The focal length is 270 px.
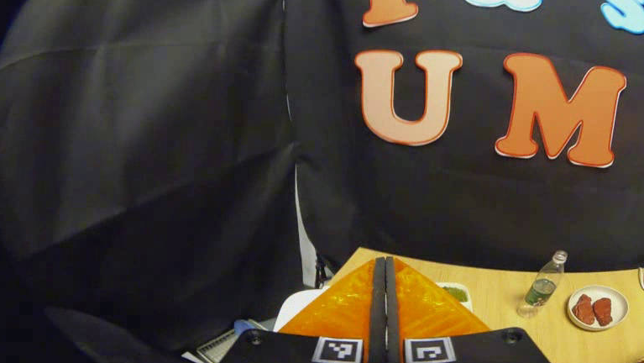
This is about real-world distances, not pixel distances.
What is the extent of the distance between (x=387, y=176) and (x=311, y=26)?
2.200 ft

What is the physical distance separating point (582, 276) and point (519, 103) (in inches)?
25.21

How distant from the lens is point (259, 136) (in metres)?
0.885

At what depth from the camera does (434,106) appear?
2.180ft

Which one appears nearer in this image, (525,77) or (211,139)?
(525,77)

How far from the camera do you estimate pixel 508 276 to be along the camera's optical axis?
601mm

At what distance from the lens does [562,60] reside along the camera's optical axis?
15.53 inches

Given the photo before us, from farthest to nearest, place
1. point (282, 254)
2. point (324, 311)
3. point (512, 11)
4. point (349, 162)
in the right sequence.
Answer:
point (282, 254), point (349, 162), point (512, 11), point (324, 311)

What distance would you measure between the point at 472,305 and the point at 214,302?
826 millimetres

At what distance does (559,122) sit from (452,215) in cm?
44.8

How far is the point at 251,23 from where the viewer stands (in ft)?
2.409

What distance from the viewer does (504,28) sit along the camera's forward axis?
0.463 metres

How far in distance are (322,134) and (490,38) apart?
2.211 ft

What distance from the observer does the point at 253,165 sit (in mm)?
887

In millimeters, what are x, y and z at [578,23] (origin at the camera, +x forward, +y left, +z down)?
(319, -632, -445)

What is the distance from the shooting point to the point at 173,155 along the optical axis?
1.990 ft

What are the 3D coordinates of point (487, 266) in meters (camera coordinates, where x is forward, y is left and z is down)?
(0.724, -0.520, 0.343)

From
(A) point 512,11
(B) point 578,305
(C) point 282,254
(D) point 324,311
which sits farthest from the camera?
(C) point 282,254

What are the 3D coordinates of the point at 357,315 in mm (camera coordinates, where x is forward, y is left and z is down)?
(93, -10, 60)

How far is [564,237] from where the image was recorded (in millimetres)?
520

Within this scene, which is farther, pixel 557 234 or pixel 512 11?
pixel 557 234

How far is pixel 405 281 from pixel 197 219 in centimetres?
73.0

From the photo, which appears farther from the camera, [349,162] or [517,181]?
[349,162]
